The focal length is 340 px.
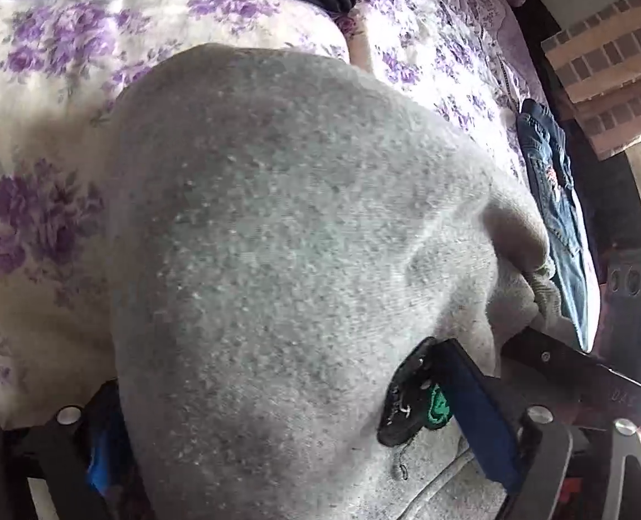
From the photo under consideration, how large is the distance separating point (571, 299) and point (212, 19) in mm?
424

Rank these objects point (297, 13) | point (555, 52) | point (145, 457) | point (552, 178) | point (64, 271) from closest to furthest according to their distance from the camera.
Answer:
point (145, 457) < point (64, 271) < point (297, 13) < point (552, 178) < point (555, 52)

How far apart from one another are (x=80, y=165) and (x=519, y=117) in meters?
0.50

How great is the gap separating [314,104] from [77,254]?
8.9cm

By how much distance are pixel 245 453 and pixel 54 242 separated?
0.298ft

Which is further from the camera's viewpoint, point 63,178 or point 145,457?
point 63,178

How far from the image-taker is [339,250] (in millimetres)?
77

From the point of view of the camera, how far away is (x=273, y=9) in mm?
174

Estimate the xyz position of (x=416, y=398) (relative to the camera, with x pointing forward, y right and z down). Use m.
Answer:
(0.094, 0.029, 0.042)

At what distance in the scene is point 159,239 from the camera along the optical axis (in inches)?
2.54

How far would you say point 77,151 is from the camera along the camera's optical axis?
9.9 centimetres

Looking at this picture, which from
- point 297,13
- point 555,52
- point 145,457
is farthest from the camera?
point 555,52

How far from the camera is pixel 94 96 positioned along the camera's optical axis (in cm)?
10.6

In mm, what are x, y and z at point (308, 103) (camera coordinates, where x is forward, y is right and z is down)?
(76, -3, -37)

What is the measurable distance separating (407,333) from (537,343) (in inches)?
3.99

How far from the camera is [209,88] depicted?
0.07 metres

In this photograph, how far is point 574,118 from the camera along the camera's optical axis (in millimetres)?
572

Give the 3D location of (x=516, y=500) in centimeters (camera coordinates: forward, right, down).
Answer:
(4.4, 3.7, 4.4)

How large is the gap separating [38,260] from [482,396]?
14.2cm

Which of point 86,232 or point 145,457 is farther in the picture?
point 86,232

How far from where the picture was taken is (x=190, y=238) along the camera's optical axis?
65 millimetres

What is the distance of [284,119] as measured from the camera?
7.2 cm

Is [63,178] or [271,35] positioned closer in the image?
[63,178]
